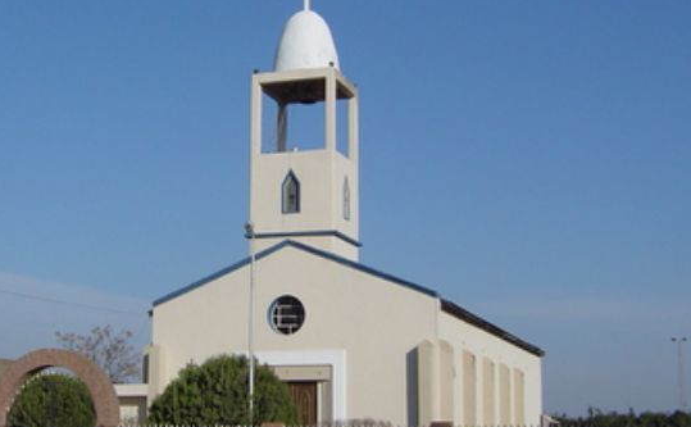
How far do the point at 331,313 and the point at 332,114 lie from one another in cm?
644

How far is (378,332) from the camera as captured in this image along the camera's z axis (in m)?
34.5

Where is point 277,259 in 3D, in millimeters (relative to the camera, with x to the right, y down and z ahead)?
(-2001, 1360, 35897)

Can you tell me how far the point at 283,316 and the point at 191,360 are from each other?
13.2 feet

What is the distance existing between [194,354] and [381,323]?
575 cm

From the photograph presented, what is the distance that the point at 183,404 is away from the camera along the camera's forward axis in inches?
1139

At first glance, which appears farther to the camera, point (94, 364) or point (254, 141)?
point (254, 141)

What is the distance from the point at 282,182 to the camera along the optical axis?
1496 inches

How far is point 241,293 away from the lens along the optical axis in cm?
3586

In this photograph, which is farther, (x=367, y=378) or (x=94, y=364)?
(x=367, y=378)

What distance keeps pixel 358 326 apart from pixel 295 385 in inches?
98.5

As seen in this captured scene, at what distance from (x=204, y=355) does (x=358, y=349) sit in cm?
466

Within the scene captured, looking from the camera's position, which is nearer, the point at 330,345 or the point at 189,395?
the point at 189,395

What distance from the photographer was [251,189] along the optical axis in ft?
125

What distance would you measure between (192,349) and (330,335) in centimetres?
423

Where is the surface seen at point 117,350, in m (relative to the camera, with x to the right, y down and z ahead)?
(-12.14, 7.30, 64.39)

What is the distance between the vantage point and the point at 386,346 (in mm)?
34380

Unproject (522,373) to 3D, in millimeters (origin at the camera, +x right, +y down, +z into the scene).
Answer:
(7249, 6578, 50392)

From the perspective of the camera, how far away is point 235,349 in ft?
117

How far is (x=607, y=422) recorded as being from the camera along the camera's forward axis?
50240 mm

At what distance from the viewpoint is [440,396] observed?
33583mm
